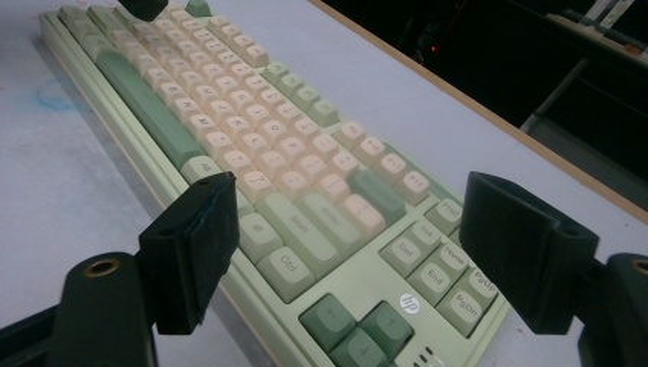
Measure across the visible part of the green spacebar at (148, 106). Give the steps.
Real size ≈ 1.8 cm
Opposite edges: (136, 117), (158, 98)
Size in pixels = √((158 - 136)² + (117 - 98)²) = 29 px
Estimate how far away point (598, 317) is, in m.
0.063
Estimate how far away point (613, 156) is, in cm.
134.4
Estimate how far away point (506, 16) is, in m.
1.059
